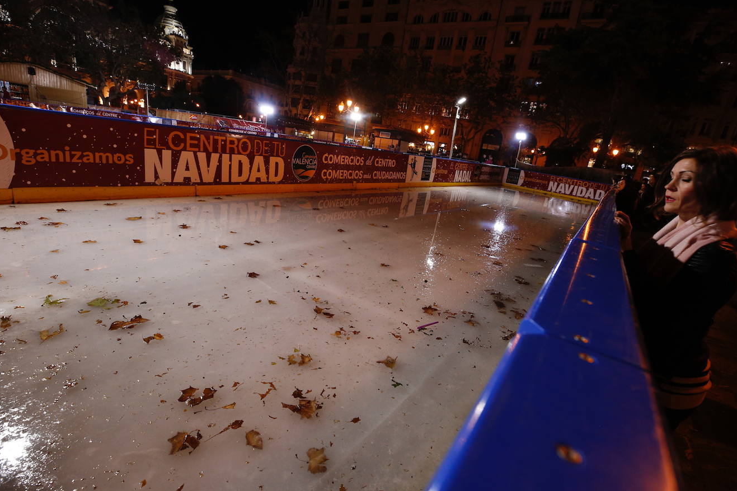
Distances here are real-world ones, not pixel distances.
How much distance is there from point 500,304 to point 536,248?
411cm

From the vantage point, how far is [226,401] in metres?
2.42

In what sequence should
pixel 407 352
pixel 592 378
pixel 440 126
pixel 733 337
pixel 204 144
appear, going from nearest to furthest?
pixel 592 378
pixel 407 352
pixel 733 337
pixel 204 144
pixel 440 126

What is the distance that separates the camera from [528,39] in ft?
148

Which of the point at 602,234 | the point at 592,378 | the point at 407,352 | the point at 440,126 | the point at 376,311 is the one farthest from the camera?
the point at 440,126

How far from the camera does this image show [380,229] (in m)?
7.78

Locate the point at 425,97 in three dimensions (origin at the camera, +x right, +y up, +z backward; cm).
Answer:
(719, 1889, -4217)

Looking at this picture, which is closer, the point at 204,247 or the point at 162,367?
the point at 162,367

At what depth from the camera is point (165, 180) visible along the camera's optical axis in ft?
27.5

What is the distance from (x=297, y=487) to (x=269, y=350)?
1.29 metres

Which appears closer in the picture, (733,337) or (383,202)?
(733,337)

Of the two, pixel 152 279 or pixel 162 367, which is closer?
pixel 162 367

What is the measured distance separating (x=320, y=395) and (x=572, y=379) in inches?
87.2

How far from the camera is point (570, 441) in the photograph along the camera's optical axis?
55 cm

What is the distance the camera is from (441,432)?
2403mm

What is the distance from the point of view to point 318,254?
558 cm

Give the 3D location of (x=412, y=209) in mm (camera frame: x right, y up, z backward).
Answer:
(1429, 1183, -10878)

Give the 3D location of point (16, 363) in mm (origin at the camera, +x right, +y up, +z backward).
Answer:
(-2677, -899, -2565)

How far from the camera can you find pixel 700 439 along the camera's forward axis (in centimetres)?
282

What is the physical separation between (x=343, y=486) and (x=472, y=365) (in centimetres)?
170

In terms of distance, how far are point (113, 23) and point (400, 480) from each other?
51.3m

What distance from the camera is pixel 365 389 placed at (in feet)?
8.94

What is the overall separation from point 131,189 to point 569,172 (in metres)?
34.3
